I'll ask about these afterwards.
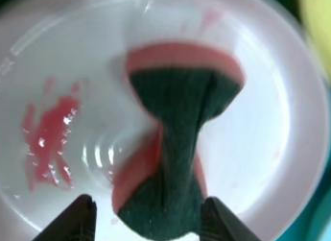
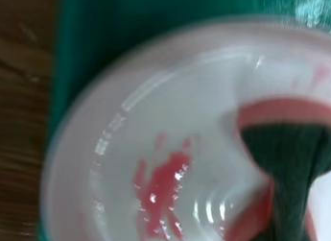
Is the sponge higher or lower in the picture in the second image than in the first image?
Lower
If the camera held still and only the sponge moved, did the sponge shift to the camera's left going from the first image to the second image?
No
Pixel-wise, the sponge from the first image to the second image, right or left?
Right
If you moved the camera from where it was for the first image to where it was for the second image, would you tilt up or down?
Up
